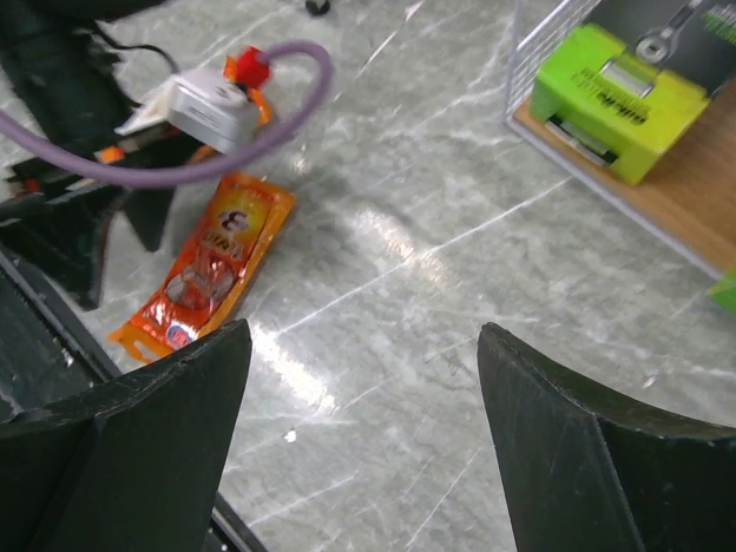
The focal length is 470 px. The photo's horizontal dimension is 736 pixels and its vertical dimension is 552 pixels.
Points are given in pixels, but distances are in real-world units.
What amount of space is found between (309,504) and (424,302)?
17.6cm

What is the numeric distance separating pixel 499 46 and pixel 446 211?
0.506ft

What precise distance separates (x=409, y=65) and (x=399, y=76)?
1.3 cm

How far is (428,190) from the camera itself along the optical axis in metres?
0.38

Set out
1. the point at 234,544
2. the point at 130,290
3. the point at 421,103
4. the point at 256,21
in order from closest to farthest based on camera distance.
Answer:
the point at 234,544, the point at 421,103, the point at 130,290, the point at 256,21

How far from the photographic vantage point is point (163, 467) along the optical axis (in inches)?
3.59

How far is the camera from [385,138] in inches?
15.70

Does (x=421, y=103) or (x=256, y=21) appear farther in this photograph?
(x=256, y=21)

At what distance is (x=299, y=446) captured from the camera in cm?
36.1

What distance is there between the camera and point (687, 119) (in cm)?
27.9

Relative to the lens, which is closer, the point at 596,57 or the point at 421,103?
the point at 596,57

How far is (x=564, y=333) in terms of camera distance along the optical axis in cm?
33.4

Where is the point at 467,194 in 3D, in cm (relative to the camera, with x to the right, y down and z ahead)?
(8.0, -6.6, 37.2)

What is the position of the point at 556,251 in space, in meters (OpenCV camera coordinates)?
(0.142, -0.018, 0.347)

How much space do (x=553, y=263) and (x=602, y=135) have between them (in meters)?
0.10

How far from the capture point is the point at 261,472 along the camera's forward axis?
0.36 metres

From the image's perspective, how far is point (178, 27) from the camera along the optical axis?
0.48m

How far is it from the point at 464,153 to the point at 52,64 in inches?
11.22

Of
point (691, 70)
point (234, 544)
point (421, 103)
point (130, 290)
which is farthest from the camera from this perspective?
point (130, 290)

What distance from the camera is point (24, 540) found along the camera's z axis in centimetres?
6.1

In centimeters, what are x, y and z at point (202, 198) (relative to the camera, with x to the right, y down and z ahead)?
(-15.3, -7.1, 42.9)

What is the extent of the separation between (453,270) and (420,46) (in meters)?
0.21

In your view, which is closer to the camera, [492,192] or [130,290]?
[492,192]
